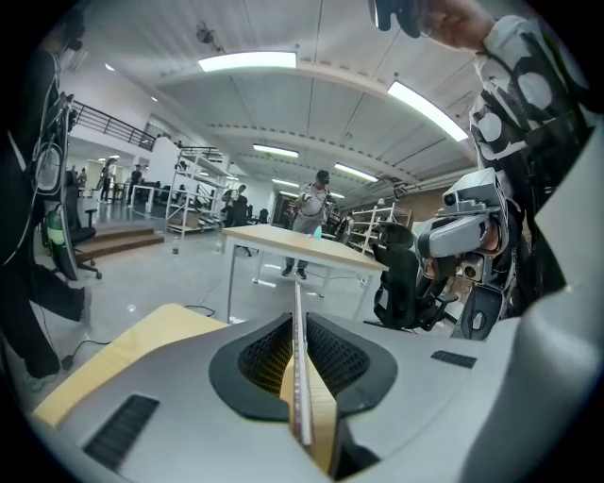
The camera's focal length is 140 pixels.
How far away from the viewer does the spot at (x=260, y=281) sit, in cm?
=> The camera is 184.9cm from the spot at (x=260, y=281).
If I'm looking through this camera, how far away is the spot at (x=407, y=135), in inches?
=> The spot at (x=407, y=135) sits about 69.4in away.
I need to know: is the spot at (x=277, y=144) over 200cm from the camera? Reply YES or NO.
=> YES
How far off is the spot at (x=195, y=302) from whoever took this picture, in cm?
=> Its depth is about 104.3cm.
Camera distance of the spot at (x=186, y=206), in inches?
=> 97.6in.
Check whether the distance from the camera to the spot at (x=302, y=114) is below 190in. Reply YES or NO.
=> YES
